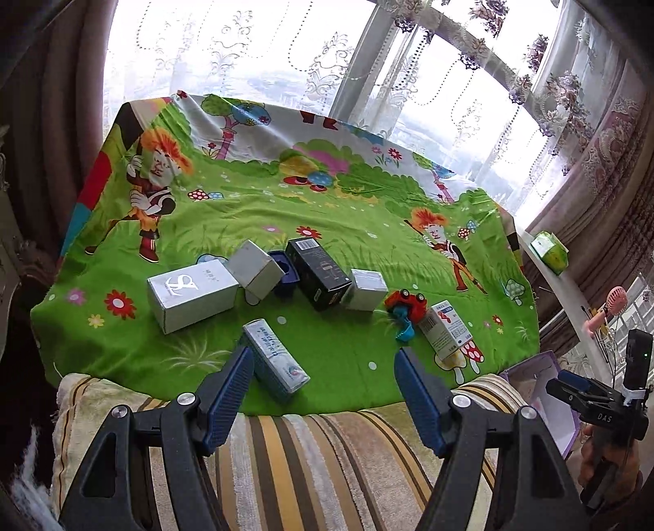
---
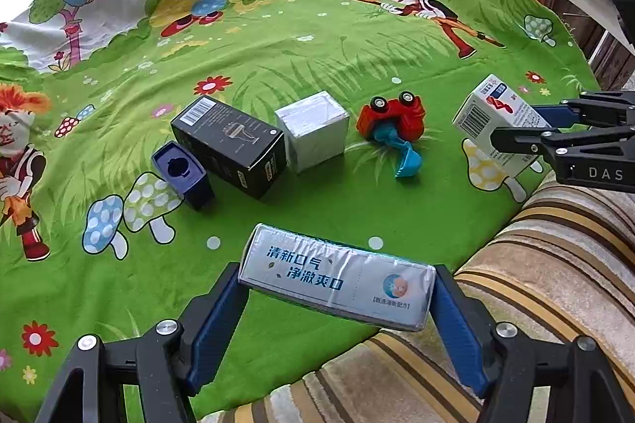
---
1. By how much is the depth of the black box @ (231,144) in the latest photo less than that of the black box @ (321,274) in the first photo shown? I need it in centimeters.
8.7 centimetres
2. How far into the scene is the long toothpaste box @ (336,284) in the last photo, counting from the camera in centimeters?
About 10.1 centimetres
